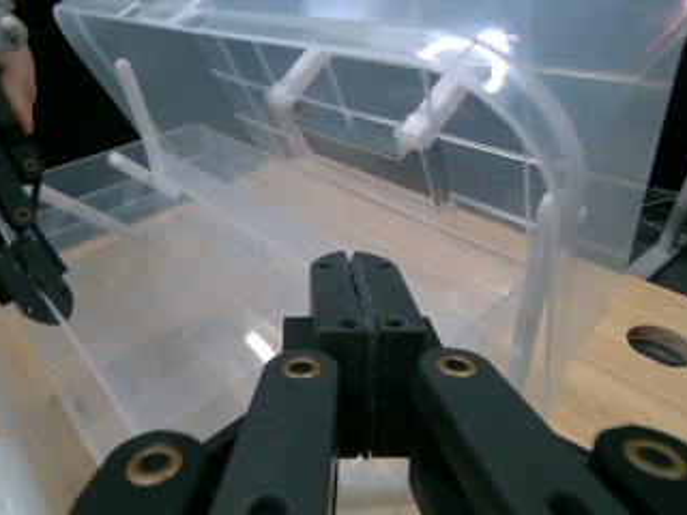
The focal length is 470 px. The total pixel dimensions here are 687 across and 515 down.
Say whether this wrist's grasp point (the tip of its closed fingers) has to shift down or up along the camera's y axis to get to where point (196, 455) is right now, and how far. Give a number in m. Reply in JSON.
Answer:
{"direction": "down", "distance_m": 0.017}

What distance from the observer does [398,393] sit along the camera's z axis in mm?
80

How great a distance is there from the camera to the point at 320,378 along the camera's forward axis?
6.7 centimetres

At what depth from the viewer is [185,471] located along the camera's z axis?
0.051 meters

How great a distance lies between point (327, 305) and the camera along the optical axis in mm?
87

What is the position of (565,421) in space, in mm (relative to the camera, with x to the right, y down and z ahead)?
(161, 120, 351)

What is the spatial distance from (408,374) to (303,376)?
0.021 meters

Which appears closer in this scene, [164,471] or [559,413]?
[164,471]

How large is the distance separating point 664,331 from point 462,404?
455mm

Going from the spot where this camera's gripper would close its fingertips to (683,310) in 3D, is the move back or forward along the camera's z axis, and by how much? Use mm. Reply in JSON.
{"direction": "forward", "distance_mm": 335}

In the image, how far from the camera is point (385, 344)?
7.8 centimetres

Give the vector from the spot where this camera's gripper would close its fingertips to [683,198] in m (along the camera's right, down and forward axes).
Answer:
(1.028, -0.186, 1.372)

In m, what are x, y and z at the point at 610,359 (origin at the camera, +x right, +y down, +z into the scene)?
(0.219, 0.084, 0.399)

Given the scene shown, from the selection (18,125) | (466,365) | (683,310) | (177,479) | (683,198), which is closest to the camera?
(177,479)

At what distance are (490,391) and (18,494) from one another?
23.8 centimetres

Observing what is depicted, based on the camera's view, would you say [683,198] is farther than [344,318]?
Yes

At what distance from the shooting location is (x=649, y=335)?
428mm

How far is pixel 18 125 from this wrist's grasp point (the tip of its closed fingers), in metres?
0.168

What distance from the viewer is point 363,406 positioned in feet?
0.264

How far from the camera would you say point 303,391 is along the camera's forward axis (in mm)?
64

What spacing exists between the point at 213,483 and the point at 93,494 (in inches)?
0.56

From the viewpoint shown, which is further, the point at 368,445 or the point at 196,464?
the point at 368,445

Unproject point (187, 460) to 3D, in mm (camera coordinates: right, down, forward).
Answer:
(-18, 24, 53)

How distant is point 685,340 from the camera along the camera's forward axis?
41.7 cm

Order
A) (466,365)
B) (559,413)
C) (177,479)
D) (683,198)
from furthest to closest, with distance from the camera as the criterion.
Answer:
(683,198) → (559,413) → (466,365) → (177,479)

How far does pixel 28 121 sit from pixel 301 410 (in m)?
0.202
